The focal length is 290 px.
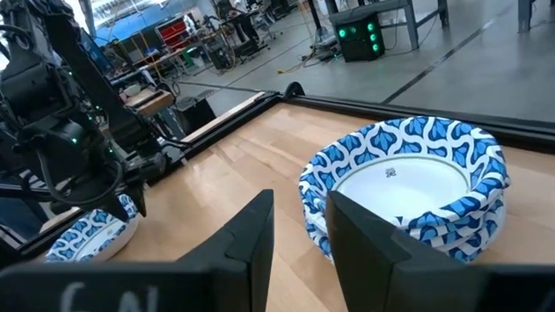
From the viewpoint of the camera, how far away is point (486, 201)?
0.663ft

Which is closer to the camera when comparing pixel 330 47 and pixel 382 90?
pixel 382 90

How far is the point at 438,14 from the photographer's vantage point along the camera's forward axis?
130.01 inches

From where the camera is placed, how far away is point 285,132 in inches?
25.08

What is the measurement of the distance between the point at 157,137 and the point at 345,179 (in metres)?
0.527

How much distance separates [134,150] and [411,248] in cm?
70.9

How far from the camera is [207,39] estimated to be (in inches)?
190.62

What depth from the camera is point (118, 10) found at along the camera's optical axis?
4093 millimetres

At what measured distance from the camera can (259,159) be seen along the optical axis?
1.913 feet

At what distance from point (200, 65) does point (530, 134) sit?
5.261m

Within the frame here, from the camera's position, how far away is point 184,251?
43.5 centimetres

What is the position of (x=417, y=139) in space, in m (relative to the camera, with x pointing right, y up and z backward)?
(0.161, 0.019, -0.326)

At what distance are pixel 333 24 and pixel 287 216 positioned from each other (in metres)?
3.460

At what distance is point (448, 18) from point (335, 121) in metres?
3.527

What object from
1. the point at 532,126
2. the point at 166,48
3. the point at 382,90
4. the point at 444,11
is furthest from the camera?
the point at 166,48

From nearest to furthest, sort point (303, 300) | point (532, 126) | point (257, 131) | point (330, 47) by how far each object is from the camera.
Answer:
point (303, 300)
point (532, 126)
point (257, 131)
point (330, 47)

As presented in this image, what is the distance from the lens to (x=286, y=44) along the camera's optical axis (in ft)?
16.533

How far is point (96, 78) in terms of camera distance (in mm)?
586

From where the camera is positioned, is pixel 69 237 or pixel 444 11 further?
pixel 444 11

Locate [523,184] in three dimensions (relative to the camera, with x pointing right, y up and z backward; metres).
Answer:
(0.260, -0.030, -0.297)

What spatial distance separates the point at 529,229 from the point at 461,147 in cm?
9.2

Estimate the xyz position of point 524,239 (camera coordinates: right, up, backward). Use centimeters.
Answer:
(22.1, -7.5, -25.2)

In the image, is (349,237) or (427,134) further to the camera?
(427,134)
